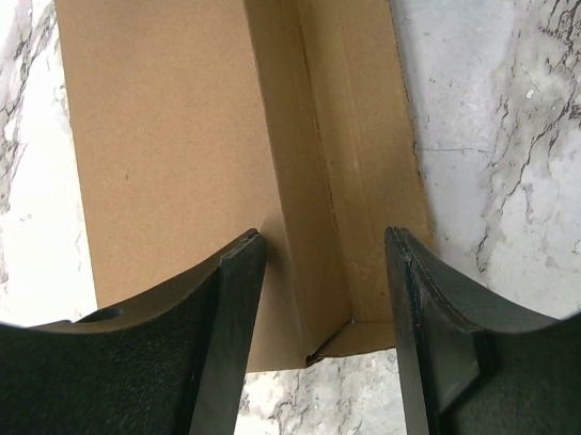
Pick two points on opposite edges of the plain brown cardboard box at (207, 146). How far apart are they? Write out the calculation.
Actual size ≈ 14.1 cm
Edges: (78, 165), (409, 118)
Size in the image = √((409 − 78)² + (165 − 118)²) = 334 px
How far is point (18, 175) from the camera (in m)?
0.267
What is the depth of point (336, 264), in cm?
17.5
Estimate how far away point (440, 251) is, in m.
0.177
